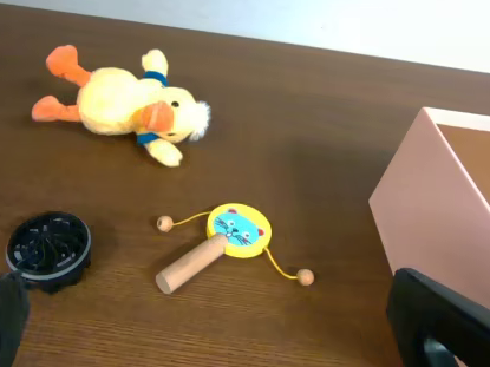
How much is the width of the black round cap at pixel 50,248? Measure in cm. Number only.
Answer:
5.3
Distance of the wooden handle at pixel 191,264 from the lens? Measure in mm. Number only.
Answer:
255
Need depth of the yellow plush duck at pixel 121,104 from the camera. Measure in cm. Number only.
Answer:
33.5
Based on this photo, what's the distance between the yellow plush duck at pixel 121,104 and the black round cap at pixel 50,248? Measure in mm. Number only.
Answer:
142
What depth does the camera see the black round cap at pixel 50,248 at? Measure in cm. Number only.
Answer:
24.2
